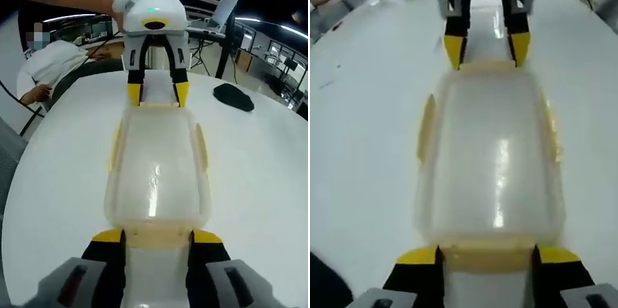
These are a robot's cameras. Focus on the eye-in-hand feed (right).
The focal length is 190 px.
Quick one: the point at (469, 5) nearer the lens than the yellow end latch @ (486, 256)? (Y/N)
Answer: N
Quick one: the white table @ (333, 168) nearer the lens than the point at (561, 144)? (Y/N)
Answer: N
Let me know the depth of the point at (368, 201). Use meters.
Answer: Approximately 0.155 meters.
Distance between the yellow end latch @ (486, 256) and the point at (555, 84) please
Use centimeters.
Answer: Close to 18.1 centimeters.
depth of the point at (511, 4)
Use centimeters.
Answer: It's roughly 14.2 centimeters from the lens.
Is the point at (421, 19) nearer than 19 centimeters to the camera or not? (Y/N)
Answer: N
